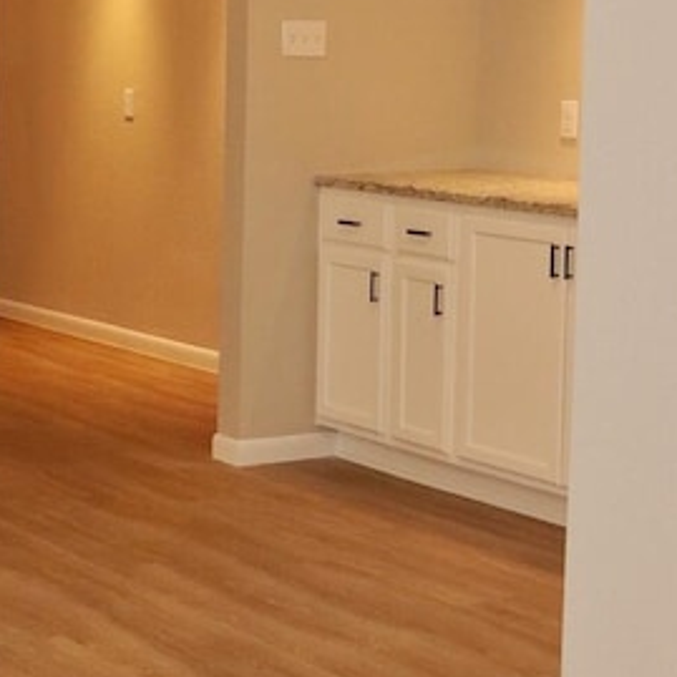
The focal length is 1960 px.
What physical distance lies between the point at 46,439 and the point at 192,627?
2.07 m

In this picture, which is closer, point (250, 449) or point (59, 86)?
point (250, 449)

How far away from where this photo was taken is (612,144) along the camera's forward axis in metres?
2.33

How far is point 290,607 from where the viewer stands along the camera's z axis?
470 centimetres

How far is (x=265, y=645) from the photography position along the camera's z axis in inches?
174

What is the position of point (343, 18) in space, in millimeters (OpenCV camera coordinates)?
(18, -1002, 6120)

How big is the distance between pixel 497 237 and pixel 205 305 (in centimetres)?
238

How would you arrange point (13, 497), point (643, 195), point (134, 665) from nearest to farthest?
1. point (643, 195)
2. point (134, 665)
3. point (13, 497)

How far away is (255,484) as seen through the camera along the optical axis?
594cm

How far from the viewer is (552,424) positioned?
5449 millimetres

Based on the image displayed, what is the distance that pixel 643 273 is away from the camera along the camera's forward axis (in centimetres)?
231

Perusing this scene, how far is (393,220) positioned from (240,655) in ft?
6.25

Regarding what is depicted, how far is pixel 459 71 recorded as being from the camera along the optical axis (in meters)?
6.43

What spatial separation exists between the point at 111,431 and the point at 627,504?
4.40m

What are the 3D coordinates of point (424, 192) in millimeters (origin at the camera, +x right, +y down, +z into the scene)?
(250, -428, 5768)

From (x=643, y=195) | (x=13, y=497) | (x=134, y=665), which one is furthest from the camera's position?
(x=13, y=497)

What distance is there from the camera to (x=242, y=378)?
6122 millimetres

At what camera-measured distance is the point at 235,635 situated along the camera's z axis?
448cm

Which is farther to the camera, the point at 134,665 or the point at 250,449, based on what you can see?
the point at 250,449

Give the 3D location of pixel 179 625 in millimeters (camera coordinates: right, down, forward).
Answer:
(-365, 657, 4538)

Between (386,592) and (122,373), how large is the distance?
118 inches

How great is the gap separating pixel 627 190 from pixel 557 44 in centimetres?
394
